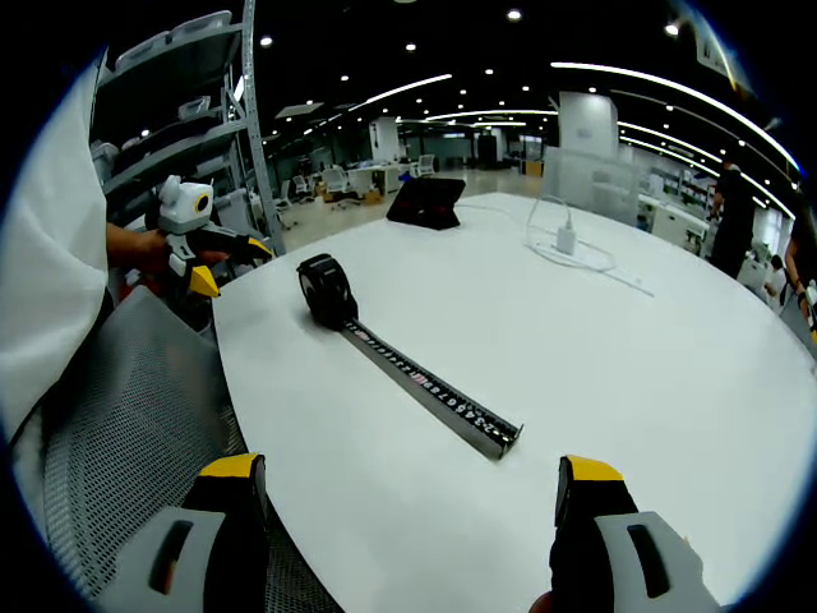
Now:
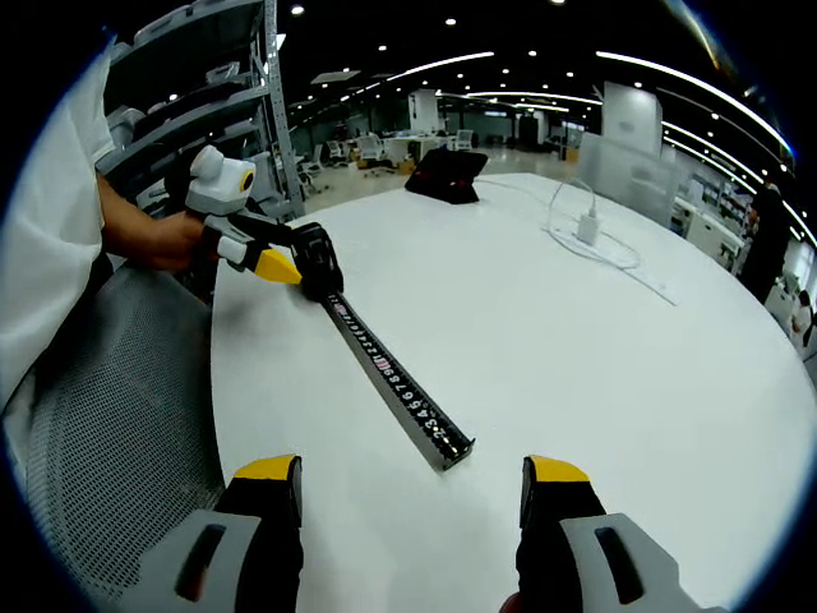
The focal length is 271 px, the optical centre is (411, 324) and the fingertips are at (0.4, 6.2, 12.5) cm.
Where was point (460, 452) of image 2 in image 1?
[511, 440]
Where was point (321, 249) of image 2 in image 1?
[336, 279]
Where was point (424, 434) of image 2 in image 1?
[477, 431]
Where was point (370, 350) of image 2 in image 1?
[404, 368]
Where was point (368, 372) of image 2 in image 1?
[405, 387]
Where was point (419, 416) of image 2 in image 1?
[467, 417]
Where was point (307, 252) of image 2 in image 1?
[322, 282]
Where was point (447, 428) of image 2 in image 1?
[495, 422]
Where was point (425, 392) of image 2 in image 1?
[467, 397]
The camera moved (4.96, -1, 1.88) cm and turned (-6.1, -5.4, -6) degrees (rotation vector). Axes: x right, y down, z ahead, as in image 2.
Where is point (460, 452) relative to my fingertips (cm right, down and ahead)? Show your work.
Match in image 1: (511, 440)
Lens distortion: too large to triangulate
Depth ≈ 16.6 cm
Right of the camera ≈ 3.3 cm
Down from the camera ≈ 8.6 cm
From the fingertips = (right, down, depth) - fingertips = (3.3, 8.6, 16.6) - (0.4, 6.2, 12.5) = (2.9, 2.4, 4.1) cm
Between the fingers? no
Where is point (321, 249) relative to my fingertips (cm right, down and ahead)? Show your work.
Match in image 1: (336, 279)
Lens distortion: small
Corrected for the turn = (336, 279) rotated by (6.1, 5.4, 6) degrees = (368, 244)
Disparity in x = 368 - 321 = 47 px
Pixels from centre = 368 - 411 = -43 px
Depth = (focal length * move right - pixels from centre * move ahead) / disparity = (271 * 4.96 - (-43) * 1.88) / 47 = (1344.16 - (-80.84)) / 47 = 1425 / 47 = 30.3 cm
Right of the camera ≈ -10.8 cm
Down from the camera ≈ -8.9 cm
From the fingertips = (right, down, depth) - fingertips = (-10.8, -8.9, 30.3) - (0.4, 6.2, 12.5) = (-11.2, -15.1, 17.8) cm
Between the fingers? no
